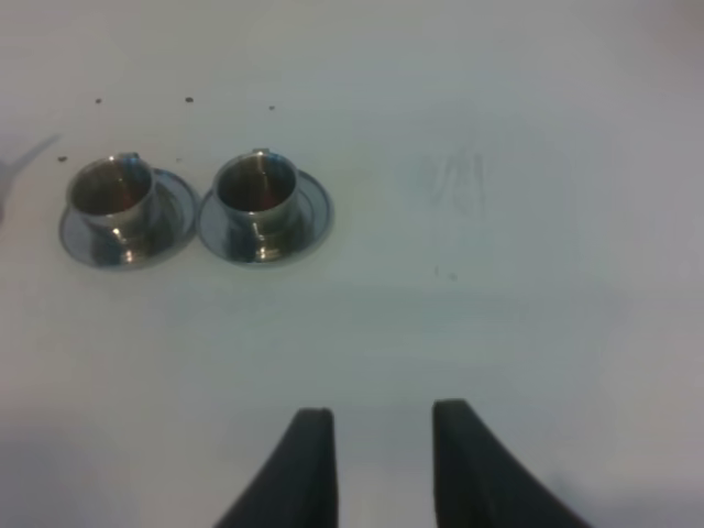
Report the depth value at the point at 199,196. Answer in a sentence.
Along the camera's viewing axis, the point at 199,196 is 46.7 centimeters out.
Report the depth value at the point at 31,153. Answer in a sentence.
Along the camera's viewing axis, the point at 31,153 is 50.9 centimeters out.
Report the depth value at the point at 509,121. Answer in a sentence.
Along the camera's viewing axis, the point at 509,121 is 49.7 centimeters out.
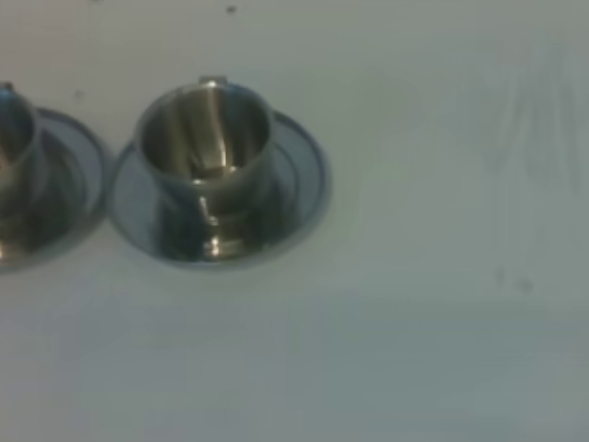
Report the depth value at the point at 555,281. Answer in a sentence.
Along the camera's viewing axis, the point at 555,281 is 40.3 centimeters out.
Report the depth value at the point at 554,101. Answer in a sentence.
Along the camera's viewing axis, the point at 554,101 is 46.8 centimeters out.
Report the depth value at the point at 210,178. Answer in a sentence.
Along the camera's viewing axis, the point at 210,178 is 44.0 centimeters out.
